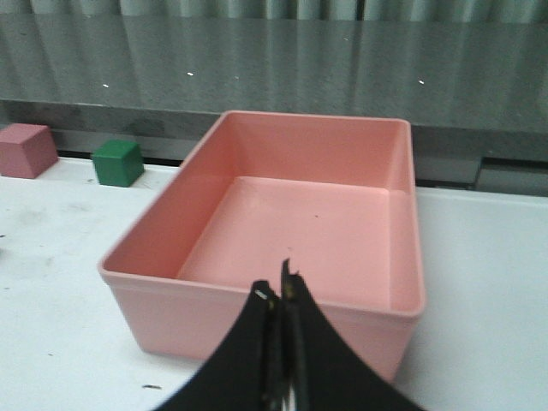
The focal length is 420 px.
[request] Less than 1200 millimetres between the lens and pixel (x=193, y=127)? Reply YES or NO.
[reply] YES.
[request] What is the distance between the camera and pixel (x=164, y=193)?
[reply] About 411 millimetres.
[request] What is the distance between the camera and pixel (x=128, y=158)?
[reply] About 591 millimetres.
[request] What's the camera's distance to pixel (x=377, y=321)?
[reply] About 284 millimetres.
